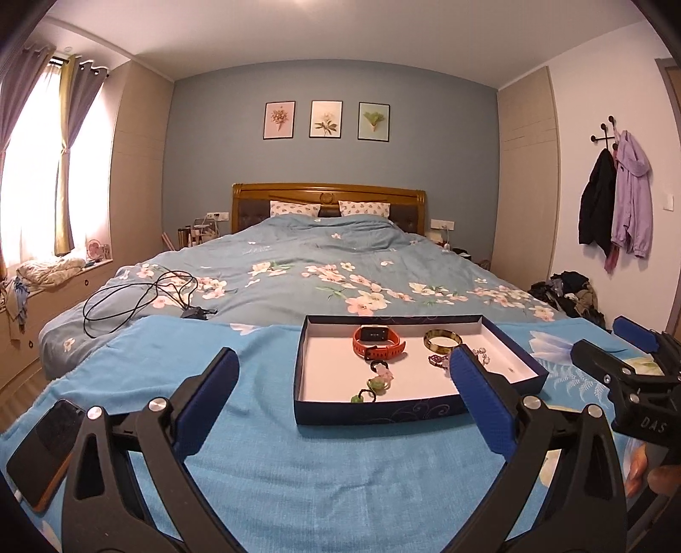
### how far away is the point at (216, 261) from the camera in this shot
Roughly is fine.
around 1.08m

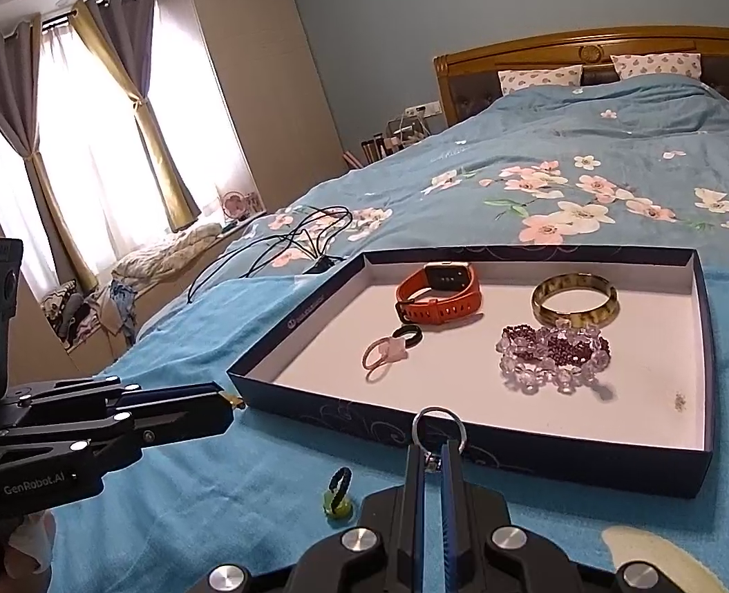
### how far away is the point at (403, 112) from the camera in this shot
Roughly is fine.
around 2.60m

